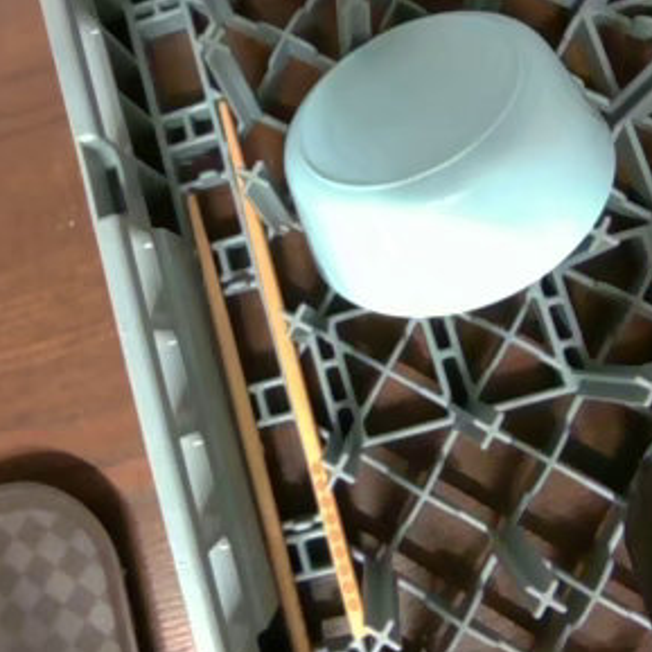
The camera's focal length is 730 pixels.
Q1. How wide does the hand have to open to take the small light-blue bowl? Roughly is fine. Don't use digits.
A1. ten centimetres

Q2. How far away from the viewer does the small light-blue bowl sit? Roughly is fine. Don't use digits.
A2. twenty-three centimetres

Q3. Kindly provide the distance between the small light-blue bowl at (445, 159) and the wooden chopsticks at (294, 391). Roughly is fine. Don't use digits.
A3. thirteen centimetres

